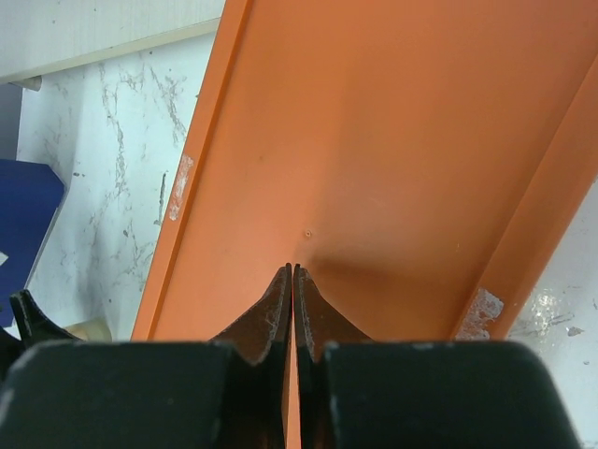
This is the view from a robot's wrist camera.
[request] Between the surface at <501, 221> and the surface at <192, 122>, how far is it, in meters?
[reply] 0.144 metres.
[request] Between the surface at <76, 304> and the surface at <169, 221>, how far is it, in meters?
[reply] 0.410 metres.
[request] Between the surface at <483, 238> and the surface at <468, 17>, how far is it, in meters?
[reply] 0.074 metres.
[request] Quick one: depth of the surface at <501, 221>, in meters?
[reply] 0.117 metres.
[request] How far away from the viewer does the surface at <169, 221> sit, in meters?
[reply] 0.192 metres.
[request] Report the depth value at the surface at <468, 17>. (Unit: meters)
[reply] 0.121 metres.
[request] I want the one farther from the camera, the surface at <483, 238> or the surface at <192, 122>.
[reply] The surface at <192, 122>.
